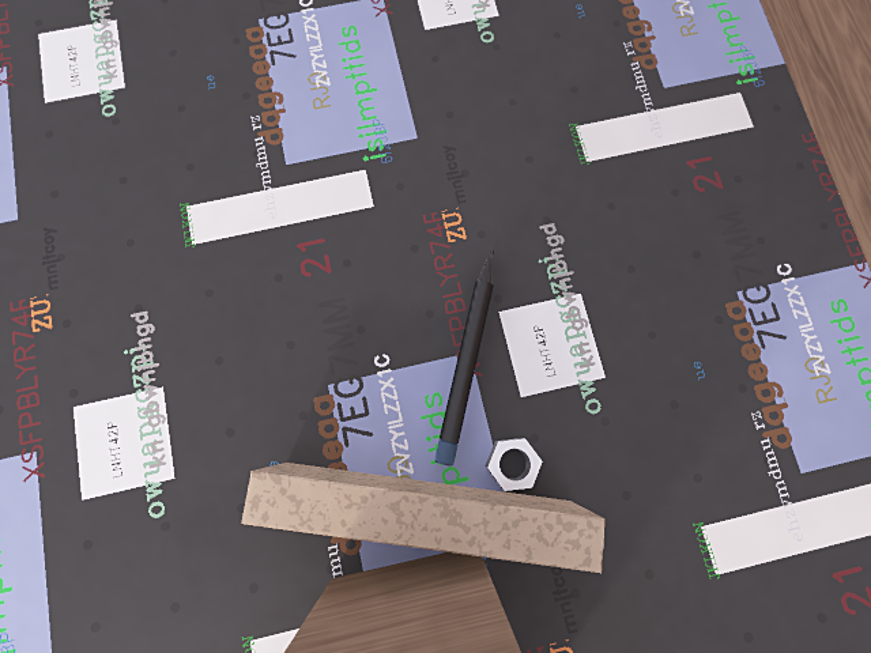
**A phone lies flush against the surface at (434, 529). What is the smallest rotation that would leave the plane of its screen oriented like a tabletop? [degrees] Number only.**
0

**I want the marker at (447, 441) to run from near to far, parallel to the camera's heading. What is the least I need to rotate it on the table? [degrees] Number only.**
10

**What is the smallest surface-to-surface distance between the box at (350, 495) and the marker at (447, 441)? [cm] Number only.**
1.0

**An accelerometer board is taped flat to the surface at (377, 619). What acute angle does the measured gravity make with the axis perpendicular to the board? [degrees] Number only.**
90

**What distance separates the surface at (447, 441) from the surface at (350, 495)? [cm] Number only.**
7.0

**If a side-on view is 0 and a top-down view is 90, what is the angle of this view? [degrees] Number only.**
79

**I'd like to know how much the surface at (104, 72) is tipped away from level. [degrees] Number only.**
0

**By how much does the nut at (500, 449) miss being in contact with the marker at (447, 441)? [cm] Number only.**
1.8

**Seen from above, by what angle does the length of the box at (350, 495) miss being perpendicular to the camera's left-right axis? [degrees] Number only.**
86

